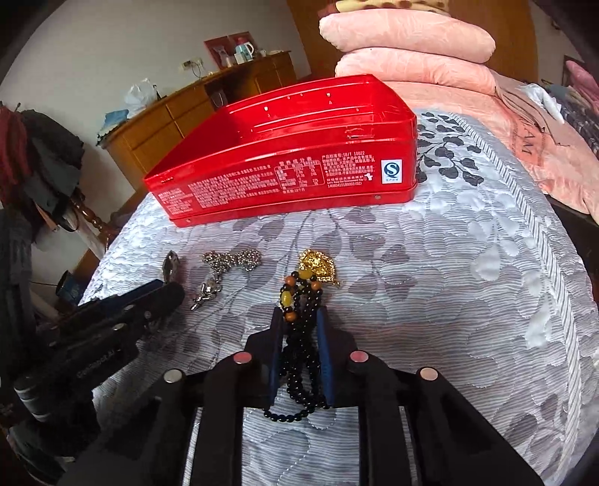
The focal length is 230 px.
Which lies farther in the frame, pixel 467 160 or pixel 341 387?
pixel 467 160

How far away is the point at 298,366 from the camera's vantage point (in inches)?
4.22

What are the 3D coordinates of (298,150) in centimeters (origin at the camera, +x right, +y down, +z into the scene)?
(-0.1, -7.0, 14.2)

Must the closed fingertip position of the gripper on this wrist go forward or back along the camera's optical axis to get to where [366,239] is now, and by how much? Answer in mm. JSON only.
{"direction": "forward", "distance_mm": 23}

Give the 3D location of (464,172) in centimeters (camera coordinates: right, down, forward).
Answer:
(15.7, -7.9, 16.8)

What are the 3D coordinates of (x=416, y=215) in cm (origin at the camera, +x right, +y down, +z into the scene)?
(8.6, -2.9, 15.3)

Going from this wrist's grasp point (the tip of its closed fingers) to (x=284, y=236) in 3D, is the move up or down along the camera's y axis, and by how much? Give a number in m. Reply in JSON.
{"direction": "up", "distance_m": 0.051}

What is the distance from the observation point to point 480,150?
0.18 meters

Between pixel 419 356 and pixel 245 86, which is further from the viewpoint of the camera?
pixel 245 86

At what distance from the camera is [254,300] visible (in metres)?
0.15

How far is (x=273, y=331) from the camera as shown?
0.10 m

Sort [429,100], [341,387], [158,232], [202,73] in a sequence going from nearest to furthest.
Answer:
[341,387], [158,232], [429,100], [202,73]

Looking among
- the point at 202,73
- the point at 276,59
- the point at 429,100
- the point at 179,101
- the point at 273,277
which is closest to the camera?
the point at 273,277

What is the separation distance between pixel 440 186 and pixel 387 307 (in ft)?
0.40

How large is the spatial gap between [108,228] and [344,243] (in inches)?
64.62

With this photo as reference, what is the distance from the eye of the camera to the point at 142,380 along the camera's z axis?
122 mm

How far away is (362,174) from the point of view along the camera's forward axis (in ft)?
0.49

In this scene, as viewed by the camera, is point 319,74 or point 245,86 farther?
point 319,74

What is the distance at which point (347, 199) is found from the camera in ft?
0.56

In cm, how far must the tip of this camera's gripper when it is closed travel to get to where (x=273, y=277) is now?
3.7

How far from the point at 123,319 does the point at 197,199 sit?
0.13m

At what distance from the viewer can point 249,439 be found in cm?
9.0

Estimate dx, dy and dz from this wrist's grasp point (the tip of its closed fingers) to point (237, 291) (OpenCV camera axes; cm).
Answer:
(-4.4, -1.1, 2.5)

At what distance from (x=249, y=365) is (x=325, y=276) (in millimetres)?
79

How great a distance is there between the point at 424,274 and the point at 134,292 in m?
0.21

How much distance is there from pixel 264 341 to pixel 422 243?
0.12 m

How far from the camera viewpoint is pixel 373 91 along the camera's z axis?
0.25 m
